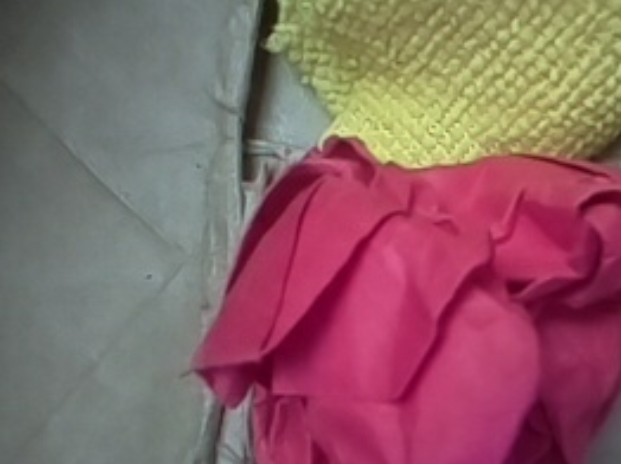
In this image, the depth of the surface at (325, 84) is roughly 4.3 inches.
The z-distance from the camera to the surface at (543, 60) is 3.7 inches.
As the crow flies, the surface at (145, 5) to the surface at (41, 290) is 1.9 inches.
